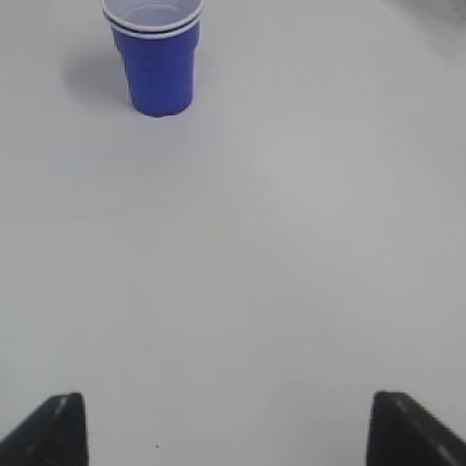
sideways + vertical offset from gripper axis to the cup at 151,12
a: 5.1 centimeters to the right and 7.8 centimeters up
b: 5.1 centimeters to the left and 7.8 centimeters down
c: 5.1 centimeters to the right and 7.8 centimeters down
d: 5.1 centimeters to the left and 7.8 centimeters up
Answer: d
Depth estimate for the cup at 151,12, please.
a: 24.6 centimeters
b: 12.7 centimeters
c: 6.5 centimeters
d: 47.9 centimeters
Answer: d
